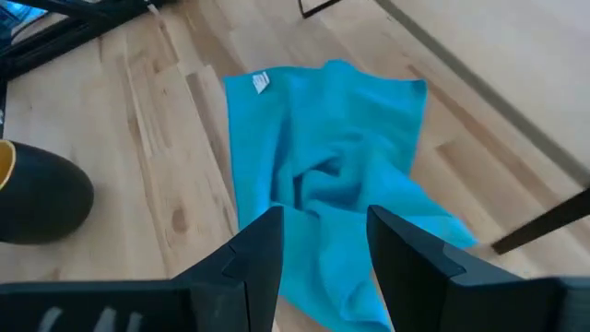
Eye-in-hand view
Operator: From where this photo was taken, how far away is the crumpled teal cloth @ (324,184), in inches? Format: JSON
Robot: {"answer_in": 11.9}
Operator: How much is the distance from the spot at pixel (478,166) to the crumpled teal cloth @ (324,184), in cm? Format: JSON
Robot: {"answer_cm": 15.9}
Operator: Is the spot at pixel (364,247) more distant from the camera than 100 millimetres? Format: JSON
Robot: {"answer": true}
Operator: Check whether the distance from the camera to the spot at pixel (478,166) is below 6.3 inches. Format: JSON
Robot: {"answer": false}
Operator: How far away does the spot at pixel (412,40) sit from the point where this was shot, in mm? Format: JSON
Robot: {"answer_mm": 399}
